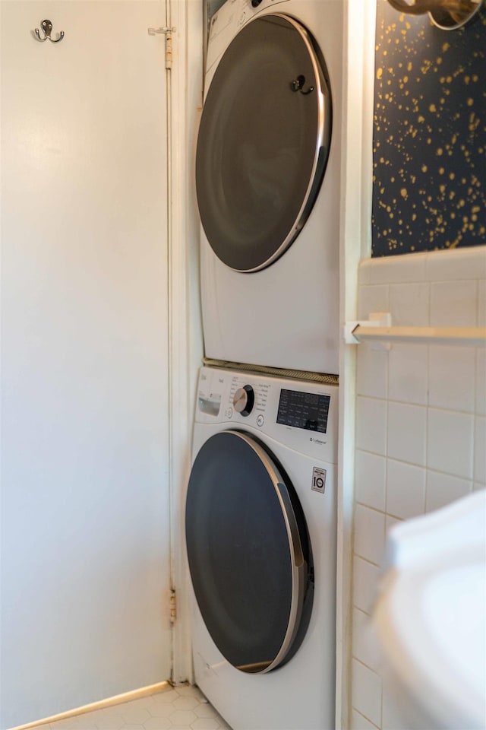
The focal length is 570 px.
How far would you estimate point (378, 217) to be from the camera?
3.44 ft

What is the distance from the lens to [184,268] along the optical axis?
1703 mm

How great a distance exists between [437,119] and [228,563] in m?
1.08

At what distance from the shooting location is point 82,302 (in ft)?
5.28

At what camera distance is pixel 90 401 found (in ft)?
5.37

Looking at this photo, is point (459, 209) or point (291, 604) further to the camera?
point (291, 604)

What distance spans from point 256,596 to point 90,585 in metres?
0.60

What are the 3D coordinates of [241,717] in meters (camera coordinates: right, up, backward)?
(0.00, -0.90, -1.47)

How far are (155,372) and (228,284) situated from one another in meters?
0.38

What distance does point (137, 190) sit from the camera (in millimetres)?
1657

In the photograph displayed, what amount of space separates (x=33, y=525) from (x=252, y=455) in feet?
2.28

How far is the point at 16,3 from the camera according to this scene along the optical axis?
148cm

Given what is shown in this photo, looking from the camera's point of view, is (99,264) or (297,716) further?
(99,264)

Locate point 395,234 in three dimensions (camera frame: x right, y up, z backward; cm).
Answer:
(27, 23, -102)

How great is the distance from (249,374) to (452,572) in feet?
2.94

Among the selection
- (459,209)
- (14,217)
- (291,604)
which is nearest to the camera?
(459,209)

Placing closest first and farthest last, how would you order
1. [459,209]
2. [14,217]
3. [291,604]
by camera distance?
[459,209] → [291,604] → [14,217]

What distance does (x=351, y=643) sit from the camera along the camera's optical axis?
111 cm

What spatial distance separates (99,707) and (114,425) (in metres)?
0.82

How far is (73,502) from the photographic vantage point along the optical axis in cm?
163

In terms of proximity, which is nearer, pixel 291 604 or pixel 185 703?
pixel 291 604

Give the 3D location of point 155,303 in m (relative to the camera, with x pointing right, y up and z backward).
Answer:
(-0.26, 0.18, -1.71)

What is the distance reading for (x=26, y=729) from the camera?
1.58 metres
